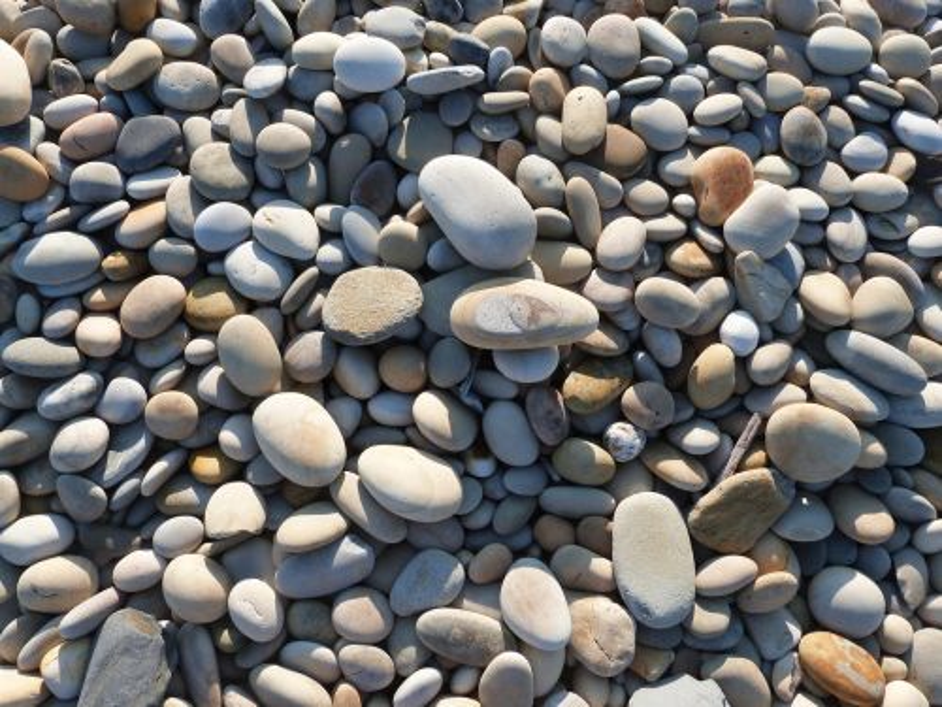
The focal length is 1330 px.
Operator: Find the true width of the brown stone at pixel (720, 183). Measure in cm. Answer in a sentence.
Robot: It measures about 3.7 centimeters.
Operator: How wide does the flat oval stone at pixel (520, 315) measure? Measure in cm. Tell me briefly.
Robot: Something like 3.6 centimeters.
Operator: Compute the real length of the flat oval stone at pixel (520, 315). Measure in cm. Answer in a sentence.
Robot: It's 7.9 centimeters long.
